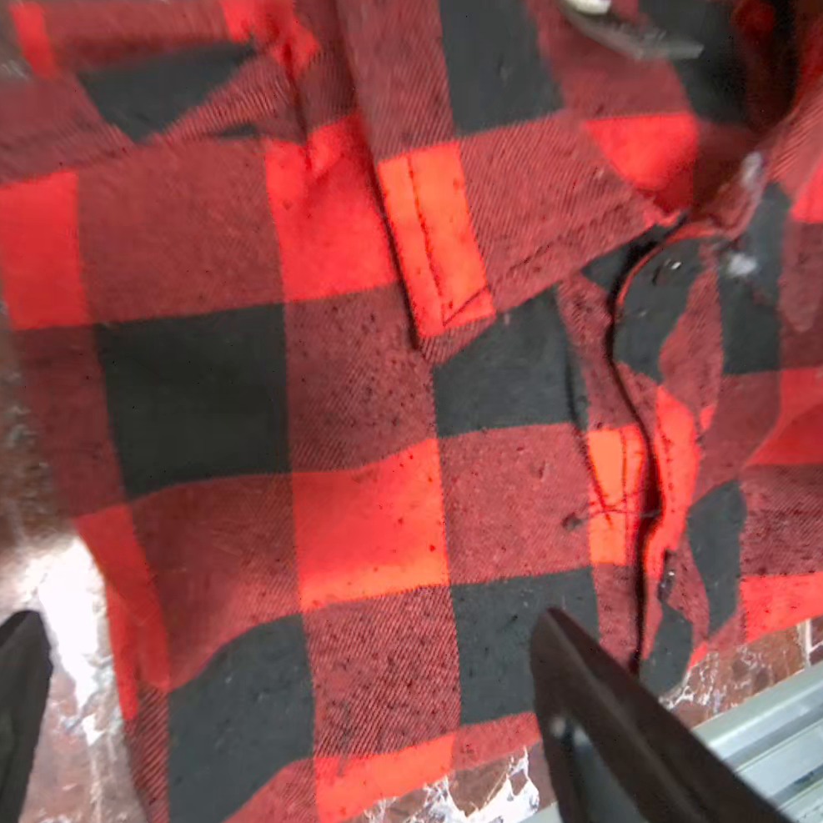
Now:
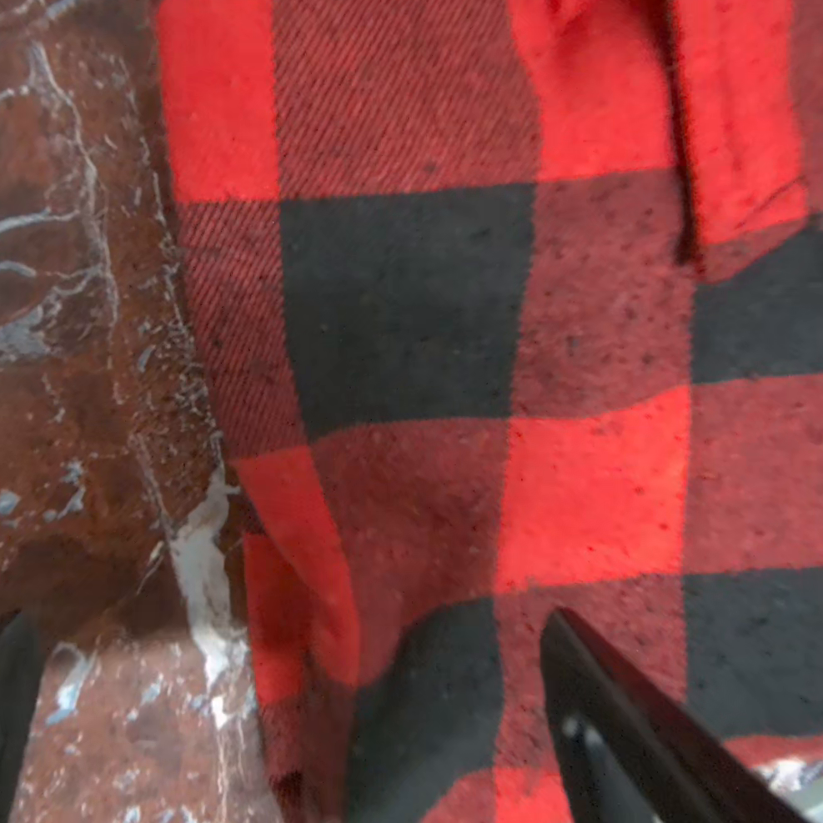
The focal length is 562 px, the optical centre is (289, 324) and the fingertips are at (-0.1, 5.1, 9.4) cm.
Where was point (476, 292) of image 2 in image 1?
[249, 382]
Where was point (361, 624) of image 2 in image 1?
[170, 641]
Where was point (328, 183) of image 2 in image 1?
[124, 312]
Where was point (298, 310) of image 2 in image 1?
[114, 402]
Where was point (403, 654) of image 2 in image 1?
[218, 664]
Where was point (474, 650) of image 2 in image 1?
[286, 658]
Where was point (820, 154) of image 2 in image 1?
[499, 270]
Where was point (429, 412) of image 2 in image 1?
[227, 472]
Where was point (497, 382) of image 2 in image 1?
[276, 447]
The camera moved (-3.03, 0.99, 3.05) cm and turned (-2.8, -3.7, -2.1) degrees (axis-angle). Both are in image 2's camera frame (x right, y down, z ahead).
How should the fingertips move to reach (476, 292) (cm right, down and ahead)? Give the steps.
Same point in image 1: (249, 382)
Lens distortion: small
With the camera's turn undone = (249, 382) rotated by (2.8, 3.7, 2.1) degrees = (284, 353)
Parallax in x = 284 - 476 = -192 px
Pixels from centre = 284 - 289 = -5 px
Depth = (focal length · move right - pixels from centre · move ahead) / parallax = (562 · (-3.03) - (-5) · 3.05) / (-192) = (-1702.86 - (-15.25)) / (-192) = -1687.61 / (-192) = 8.8 cm
Right of the camera = (x - centre x) · depth / focal length = (476 - 289) · 8.8 / 562 = 2.9 cm
Down from the camera = (y - centre y) · depth / focal length = (292 - 324) · 8.8 / 562 = -0.5 cm
From the fingertips = (right, down, depth) - fingertips = (2.9, -0.5, 8.8) - (-0.1, 5.1, 9.4) = (3.0, -5.6, -0.6) cm
Between the fingers? no
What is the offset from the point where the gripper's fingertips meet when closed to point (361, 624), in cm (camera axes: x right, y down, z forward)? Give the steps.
Same point in image 1: (170, 641)
Lens distortion: small
With the camera's turn undone = (170, 641) rotated by (2.8, 3.7, 2.1) degrees = (199, 599)
Parallax in x = 199 - 361 = -162 px
Pixels from centre = 199 - 289 = -90 px
Depth = (focal length · move right - pixels from centre · move ahead) / parallax = (562 · (-3.03) - (-90) · 3.05) / (-162) = (-1702.86 - (-274.5)) / (-162) = -1428.36 / (-162) = 8.8 cm
Right of the camera ≈ 1.1 cm
Down from the camera ≈ 4.4 cm
From the fingertips = (right, down, depth) - fingertips = (1.1, 4.4, 8.8) - (-0.1, 5.1, 9.4) = (1.2, -0.7, -0.6) cm
Between the fingers? yes
